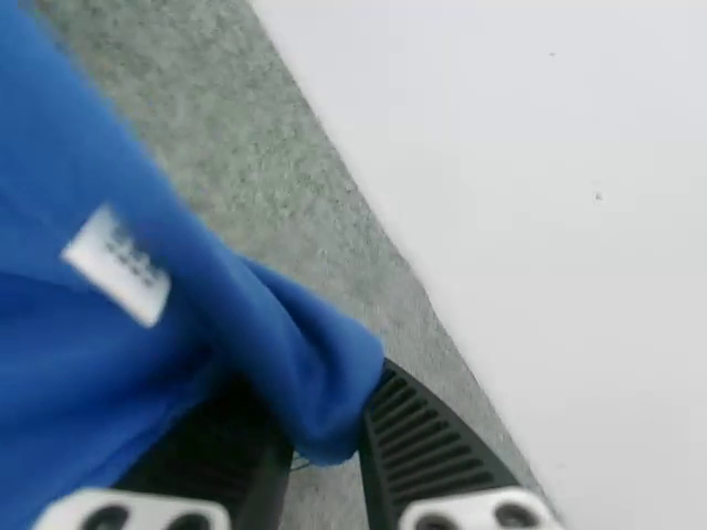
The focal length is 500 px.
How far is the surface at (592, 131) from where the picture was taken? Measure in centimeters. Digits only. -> 25.1
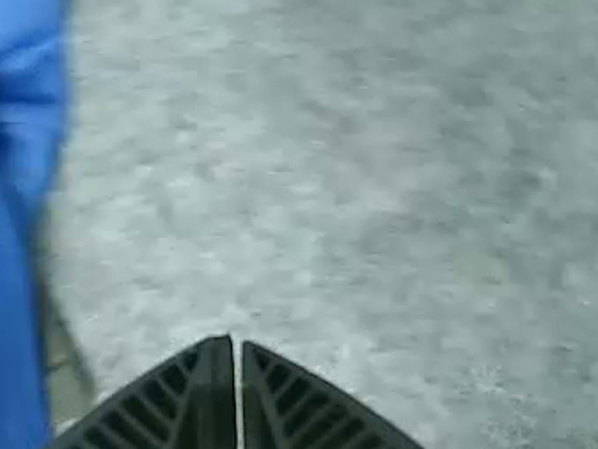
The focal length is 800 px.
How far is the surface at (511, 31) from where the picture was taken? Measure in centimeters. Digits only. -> 24.3
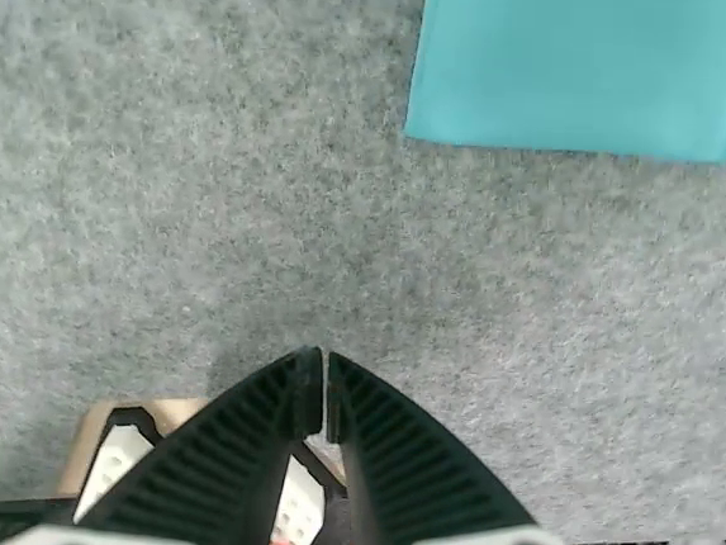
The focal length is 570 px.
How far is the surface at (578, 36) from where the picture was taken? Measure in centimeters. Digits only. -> 18.4
